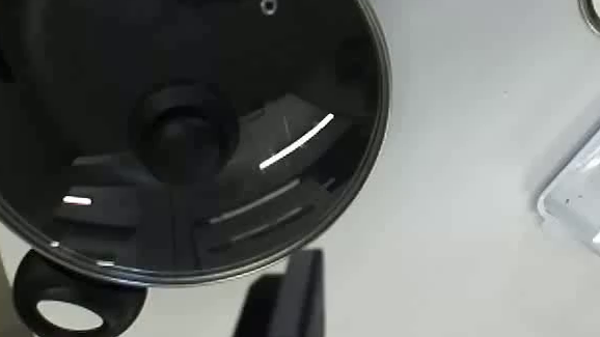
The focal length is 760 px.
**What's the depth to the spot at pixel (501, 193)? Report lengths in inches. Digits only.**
25.4

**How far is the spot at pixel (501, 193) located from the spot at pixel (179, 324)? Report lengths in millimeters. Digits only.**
302

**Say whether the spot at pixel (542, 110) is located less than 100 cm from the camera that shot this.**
yes

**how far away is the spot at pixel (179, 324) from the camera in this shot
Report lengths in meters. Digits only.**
0.674

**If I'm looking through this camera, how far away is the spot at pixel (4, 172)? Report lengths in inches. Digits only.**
18.5

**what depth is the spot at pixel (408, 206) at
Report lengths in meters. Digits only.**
0.645

